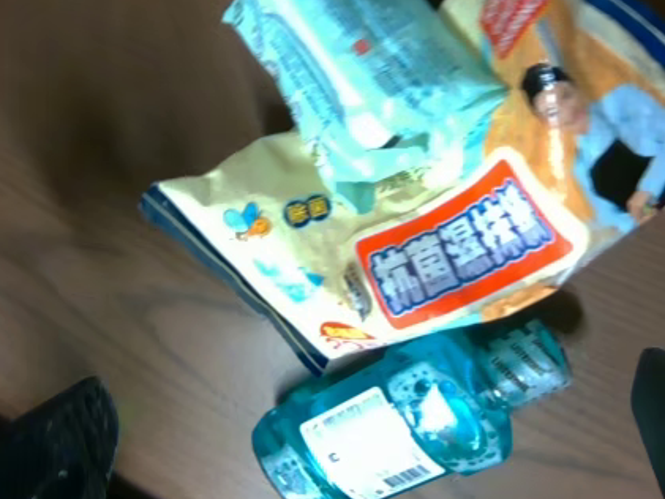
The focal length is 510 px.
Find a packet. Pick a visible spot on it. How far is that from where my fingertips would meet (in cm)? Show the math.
Where the fingertips would meet: at (356, 408), depth ≈ 9.5 cm
Packet: at (608, 133), depth ≈ 17.4 cm
Ahead = object depth − fingertip depth = 17.4 − 9.5 = 7.9 cm
Right of the fingertips ≈ 8.6 cm
Down from the fingertips ≈ -6.5 cm
Straight-line distance = √(ahead² + right² + down²) = √(7.9² + 8.6² + (-6.5)²) = 13.4 cm
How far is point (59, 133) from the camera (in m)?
0.30
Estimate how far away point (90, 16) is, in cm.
27.3
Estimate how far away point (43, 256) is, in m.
0.34
